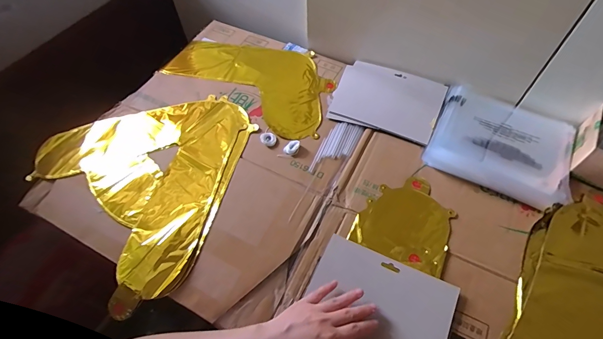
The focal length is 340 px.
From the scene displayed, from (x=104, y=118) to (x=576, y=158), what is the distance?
88.7 centimetres

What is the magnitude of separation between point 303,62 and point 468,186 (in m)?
0.440

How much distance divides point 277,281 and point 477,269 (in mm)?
300

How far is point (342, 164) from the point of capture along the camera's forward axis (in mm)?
621

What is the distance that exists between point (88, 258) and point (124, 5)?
2.811 ft

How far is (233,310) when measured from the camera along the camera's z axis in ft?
1.613

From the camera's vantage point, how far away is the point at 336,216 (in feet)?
1.846

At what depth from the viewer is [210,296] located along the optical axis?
0.501 metres

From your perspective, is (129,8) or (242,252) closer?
(242,252)

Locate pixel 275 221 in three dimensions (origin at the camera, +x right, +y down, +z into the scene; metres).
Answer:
(-0.043, 0.086, 0.558)

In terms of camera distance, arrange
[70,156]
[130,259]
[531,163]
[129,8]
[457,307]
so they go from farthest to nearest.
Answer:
[129,8], [70,156], [531,163], [130,259], [457,307]

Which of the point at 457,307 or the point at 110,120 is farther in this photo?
the point at 110,120

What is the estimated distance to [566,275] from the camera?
502mm

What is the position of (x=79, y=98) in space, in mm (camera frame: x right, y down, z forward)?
(-701, -224, 1074)

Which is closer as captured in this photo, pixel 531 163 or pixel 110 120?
pixel 531 163

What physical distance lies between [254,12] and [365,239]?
41.47 inches

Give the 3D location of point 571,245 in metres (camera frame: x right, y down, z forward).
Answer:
(0.420, 0.118, 0.528)

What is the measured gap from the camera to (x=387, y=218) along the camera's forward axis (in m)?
0.555

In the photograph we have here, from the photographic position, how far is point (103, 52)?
1103mm

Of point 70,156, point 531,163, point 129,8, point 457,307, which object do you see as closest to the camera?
point 457,307

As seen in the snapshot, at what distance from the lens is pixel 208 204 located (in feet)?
1.887

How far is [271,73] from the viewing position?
2.509 feet

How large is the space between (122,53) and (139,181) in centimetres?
76.9
